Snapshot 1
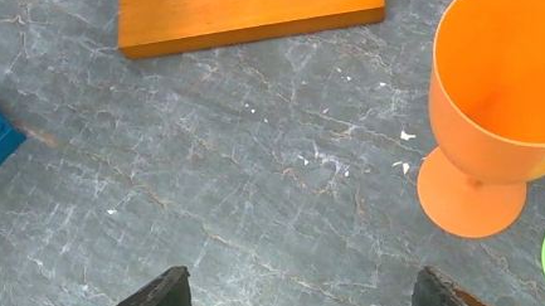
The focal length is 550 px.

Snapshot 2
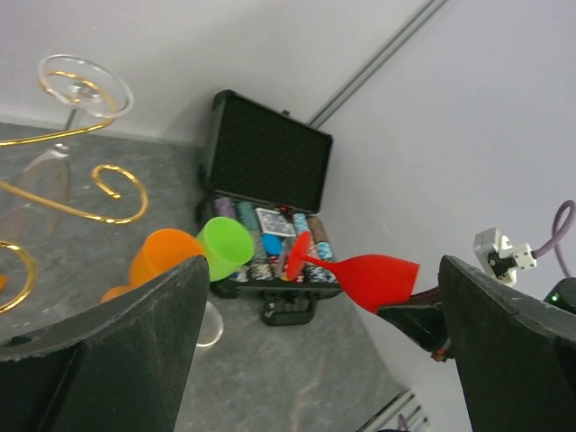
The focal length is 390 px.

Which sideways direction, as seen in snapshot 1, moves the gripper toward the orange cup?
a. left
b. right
b
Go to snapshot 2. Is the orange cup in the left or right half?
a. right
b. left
b
